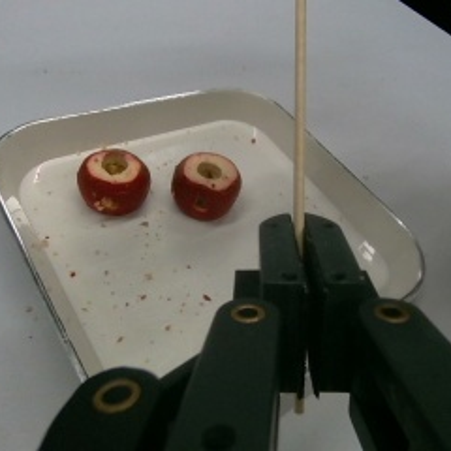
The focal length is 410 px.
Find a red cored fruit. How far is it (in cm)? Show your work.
Pixel: (113, 177)
Opposite edges: (77, 182), (149, 182)
Size in the image = 149 - 77 = 72 px
Real size ≈ 2.8 cm
Depth = focal length · real size / size in the image = 410 · 2.8 / 72 = 15.9 cm
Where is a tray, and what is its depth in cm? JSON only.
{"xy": [132, 273], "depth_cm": 15.9}
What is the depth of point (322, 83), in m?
0.307
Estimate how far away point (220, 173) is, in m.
0.182
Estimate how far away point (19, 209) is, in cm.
16.4
